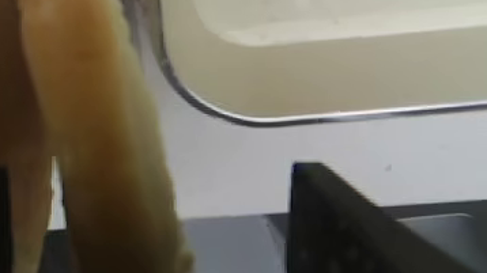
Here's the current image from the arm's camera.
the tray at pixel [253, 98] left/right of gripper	right
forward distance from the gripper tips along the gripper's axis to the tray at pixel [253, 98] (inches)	2.4
